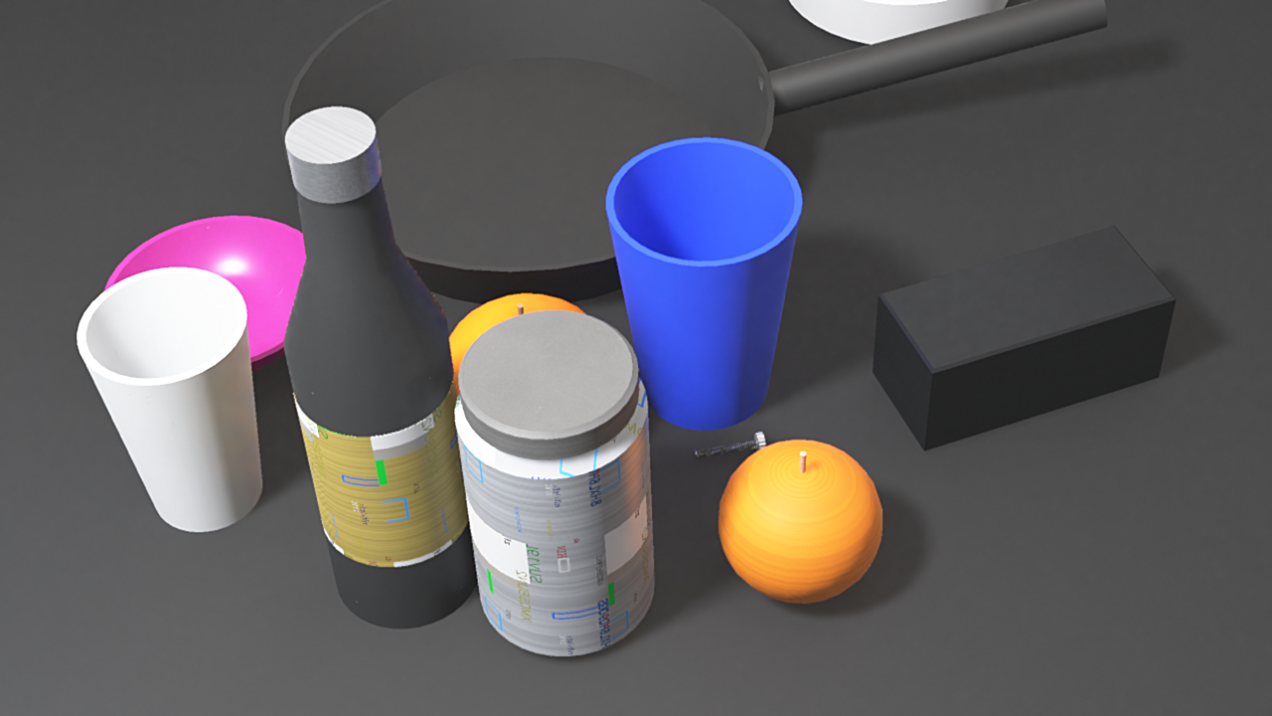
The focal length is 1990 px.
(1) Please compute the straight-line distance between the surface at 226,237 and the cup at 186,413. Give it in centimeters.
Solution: 18.3 centimeters.
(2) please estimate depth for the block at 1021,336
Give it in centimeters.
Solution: 84.0 centimeters.
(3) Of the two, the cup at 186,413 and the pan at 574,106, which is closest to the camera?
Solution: The cup.
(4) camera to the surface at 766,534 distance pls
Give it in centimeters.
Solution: 77.0 centimeters.
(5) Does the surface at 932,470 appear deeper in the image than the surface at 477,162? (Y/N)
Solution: N.
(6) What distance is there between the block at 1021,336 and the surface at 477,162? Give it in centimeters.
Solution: 30.7 centimeters.
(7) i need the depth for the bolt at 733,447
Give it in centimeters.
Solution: 86.1 centimeters.
